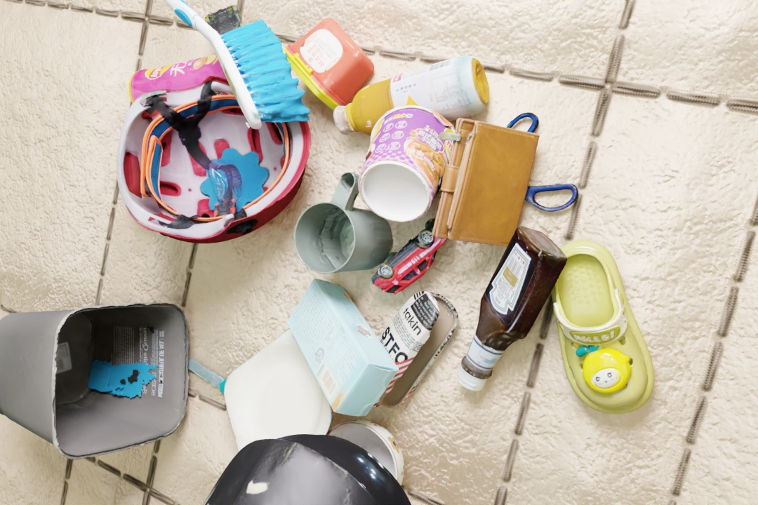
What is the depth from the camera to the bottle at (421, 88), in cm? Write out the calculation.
Opposite edges: (333, 119), (487, 81)
Real size parallel to the image plane: about 19.0 cm
Size in pixels = sqrt((487 - 333)^2 + (119 - 81)^2) = 159 px
Focal length: about 640 px
Distance = focal length * real size / size in pixels = 640 * 19.0 / 159 = 76.5 cm
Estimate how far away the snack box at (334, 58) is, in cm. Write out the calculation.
Opposite edges: (298, 39), (350, 101)
Real size parallel to the image plane: about 10.2 cm
Size in pixels = sqrt((350 - 298)^2 + (101 - 39)^2) = 81 px
Distance = focal length * real size / size in pixels = 640 * 10.2 / 81 = 80.6 cm
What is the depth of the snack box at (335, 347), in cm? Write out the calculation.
Opposite edges: (302, 295), (376, 403)
Real size parallel to the image plane: about 15.9 cm
Size in pixels = sqrt((376 - 302)^2 + (403 - 295)^2) = 131 px
Distance = focal length * real size / size in pixels = 640 * 15.9 / 131 = 77.7 cm
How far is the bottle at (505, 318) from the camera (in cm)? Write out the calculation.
Opposite edges: (545, 234), (467, 389)
Real size parallel to the image plane: about 19.4 cm
Size in pixels = sqrt((545 - 467)^2 + (389 - 234)^2) = 174 px
Distance = focal length * real size / size in pixels = 640 * 19.4 / 174 = 71.4 cm
